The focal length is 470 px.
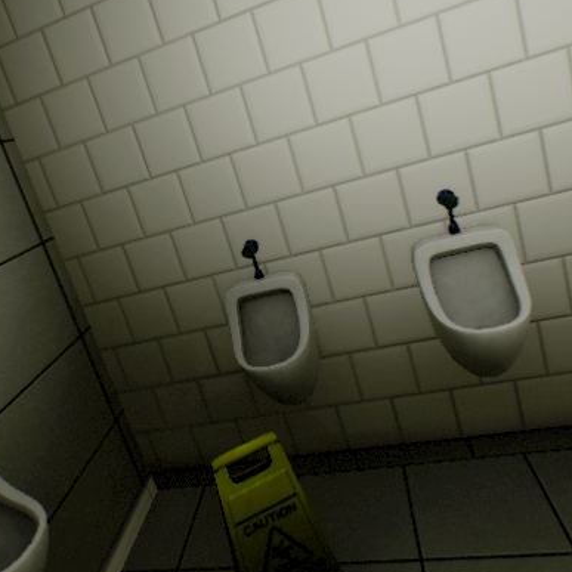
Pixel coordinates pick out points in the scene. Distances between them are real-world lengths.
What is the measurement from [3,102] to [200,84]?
3.07ft

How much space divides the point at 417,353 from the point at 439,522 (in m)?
0.65

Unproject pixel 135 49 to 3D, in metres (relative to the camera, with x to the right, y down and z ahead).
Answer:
(-0.63, -0.98, 1.80)

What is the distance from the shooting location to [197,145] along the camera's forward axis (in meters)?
1.93

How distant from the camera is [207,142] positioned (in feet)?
6.31

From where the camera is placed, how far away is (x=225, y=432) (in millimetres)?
2456

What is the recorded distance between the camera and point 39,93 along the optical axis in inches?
74.8

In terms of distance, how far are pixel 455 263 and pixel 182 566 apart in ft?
5.66

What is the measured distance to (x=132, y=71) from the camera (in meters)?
1.84

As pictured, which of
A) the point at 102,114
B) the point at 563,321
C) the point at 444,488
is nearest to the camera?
the point at 102,114

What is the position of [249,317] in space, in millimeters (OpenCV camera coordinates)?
(-181, 134, 2174)

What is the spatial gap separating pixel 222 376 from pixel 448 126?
58.2 inches

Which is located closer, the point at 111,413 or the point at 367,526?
the point at 367,526

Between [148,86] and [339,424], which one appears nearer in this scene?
[148,86]

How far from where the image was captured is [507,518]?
6.66ft

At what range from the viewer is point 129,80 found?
185 centimetres

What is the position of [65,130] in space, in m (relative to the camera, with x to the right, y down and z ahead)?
(-0.99, -0.70, 1.95)

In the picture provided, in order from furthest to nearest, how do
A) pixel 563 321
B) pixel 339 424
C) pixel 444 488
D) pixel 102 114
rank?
pixel 339 424, pixel 444 488, pixel 563 321, pixel 102 114

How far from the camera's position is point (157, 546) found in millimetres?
2264

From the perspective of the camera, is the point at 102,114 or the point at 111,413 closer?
the point at 102,114

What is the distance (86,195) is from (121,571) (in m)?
1.71

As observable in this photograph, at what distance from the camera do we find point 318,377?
2.29 meters

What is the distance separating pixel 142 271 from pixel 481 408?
1621mm
